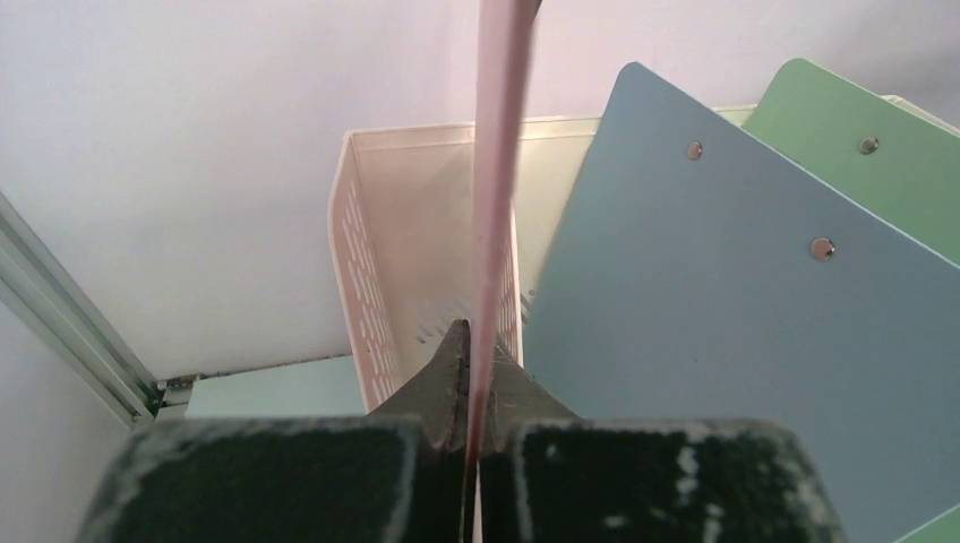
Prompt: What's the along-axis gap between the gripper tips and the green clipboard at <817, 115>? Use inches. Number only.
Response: 5.2

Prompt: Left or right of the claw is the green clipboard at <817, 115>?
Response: right

